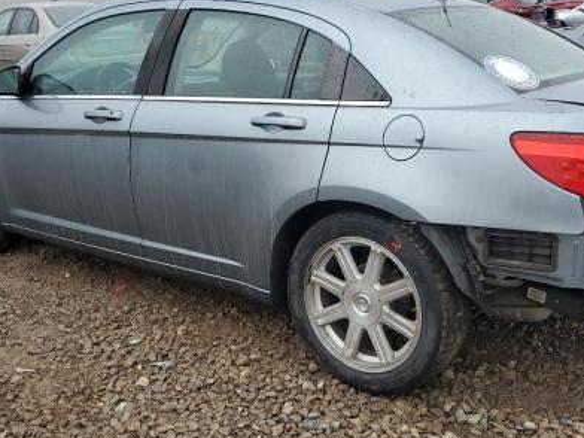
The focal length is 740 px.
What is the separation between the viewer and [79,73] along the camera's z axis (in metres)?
3.77

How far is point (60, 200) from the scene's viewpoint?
149 inches

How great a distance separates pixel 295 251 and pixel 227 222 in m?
0.35

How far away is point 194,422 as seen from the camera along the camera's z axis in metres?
2.78

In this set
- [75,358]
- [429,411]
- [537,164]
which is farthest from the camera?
[75,358]

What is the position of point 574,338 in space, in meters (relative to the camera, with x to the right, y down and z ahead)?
(1.25, 0.53, 3.26)

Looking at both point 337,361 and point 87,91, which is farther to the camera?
point 87,91

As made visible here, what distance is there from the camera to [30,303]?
3846mm

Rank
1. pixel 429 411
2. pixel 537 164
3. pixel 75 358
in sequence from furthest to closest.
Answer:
pixel 75 358, pixel 429 411, pixel 537 164

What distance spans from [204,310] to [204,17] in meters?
1.40

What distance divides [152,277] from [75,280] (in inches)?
16.8

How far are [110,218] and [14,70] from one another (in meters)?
1.06

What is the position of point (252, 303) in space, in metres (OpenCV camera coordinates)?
(-0.20, 0.42, 3.75)

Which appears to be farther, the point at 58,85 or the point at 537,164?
the point at 58,85

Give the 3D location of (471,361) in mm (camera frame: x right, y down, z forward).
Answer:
(749, 593, 3091)

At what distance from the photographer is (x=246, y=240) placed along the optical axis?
10.1 ft

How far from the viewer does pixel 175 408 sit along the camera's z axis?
2.88m

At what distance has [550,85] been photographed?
2.72 metres

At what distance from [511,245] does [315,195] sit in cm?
75

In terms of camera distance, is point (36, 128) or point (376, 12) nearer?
point (376, 12)

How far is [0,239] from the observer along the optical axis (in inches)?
172

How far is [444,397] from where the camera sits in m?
2.86

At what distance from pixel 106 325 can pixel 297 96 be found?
151 centimetres
